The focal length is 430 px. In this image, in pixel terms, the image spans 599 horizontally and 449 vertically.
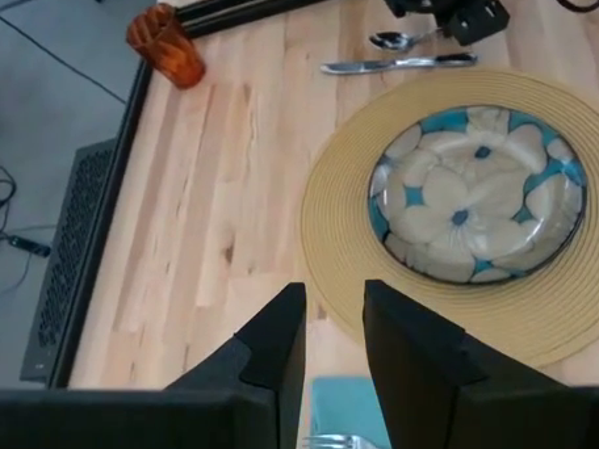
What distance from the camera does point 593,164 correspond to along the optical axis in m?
0.44

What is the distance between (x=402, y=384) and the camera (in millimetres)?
75

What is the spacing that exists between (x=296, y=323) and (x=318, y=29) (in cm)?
68.4

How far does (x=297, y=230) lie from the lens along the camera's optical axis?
538 mm

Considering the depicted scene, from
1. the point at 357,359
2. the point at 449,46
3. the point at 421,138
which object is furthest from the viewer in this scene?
the point at 449,46

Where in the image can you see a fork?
(334, 447)

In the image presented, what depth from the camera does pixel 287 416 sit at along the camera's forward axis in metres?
0.06

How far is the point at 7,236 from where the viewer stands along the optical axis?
2063 mm

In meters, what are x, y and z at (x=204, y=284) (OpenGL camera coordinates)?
(-0.125, -0.078, -0.556)

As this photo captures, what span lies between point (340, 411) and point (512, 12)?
0.54 metres

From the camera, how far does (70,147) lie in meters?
2.21

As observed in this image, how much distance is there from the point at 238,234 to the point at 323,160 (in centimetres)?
15.0

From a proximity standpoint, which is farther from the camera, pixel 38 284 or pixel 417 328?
pixel 38 284

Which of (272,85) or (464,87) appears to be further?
(272,85)

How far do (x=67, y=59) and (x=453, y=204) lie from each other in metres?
2.86

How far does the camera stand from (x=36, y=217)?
2064 mm

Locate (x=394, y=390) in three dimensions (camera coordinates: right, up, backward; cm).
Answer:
(1.8, -3.1, -7.9)

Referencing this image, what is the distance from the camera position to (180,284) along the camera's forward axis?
569 mm
